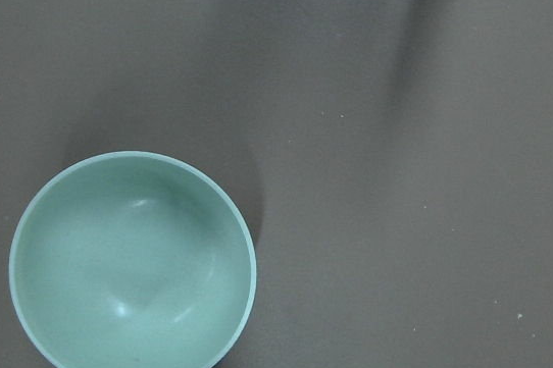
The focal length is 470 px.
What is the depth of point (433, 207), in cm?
31.4
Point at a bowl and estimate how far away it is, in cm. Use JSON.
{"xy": [132, 272], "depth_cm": 30.5}
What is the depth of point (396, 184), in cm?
31.3
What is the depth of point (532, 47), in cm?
30.9
